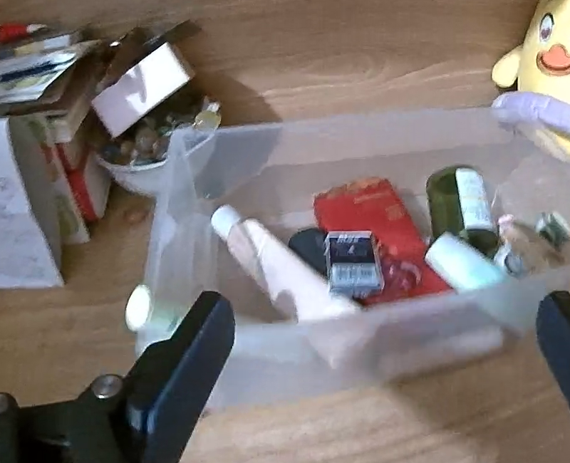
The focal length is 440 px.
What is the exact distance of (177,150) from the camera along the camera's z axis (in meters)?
0.264

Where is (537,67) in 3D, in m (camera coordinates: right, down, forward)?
(0.215, -0.142, 0.314)

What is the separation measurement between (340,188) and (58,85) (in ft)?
0.690

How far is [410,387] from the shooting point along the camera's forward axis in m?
0.221

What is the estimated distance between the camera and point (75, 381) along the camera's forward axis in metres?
0.238

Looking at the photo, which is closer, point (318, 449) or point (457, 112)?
point (318, 449)

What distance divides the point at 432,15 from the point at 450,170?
7.46 inches

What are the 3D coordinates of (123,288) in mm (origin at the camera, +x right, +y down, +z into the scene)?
(-114, 41, 291)

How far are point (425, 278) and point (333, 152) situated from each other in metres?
0.111

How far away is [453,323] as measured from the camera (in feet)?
0.608

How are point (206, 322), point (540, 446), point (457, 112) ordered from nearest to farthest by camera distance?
point (206, 322) → point (540, 446) → point (457, 112)

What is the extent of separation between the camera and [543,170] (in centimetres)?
26.7

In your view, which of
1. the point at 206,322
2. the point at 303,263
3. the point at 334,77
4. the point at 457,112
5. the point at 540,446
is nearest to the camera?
the point at 206,322

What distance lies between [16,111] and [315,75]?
10.37 inches

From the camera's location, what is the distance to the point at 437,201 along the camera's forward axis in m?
0.267

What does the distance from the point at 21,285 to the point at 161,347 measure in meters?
0.271

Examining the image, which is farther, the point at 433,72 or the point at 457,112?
the point at 433,72

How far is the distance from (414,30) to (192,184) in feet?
0.819

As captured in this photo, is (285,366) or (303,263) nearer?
(285,366)

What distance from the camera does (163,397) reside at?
0.078m

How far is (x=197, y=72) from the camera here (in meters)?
0.365

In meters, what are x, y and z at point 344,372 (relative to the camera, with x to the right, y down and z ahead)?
(0.027, 0.070, 0.207)

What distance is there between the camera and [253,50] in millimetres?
361
